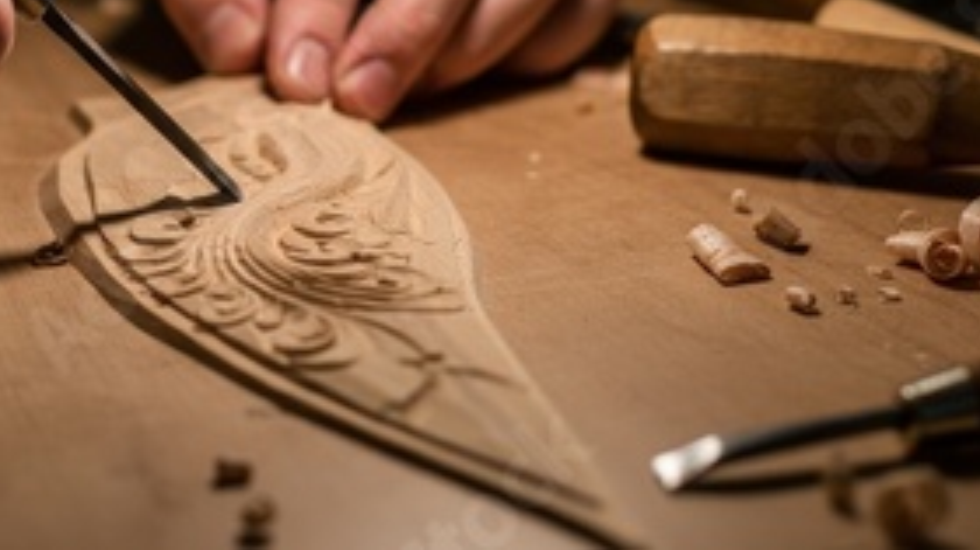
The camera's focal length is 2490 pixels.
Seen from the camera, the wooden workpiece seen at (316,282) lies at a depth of 0.564 meters.
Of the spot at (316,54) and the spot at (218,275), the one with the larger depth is the spot at (316,54).
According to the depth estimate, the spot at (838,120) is 0.627 meters from the camera.
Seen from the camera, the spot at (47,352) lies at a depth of 0.546 meters.
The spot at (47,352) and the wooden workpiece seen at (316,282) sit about 0.064 meters from each other.
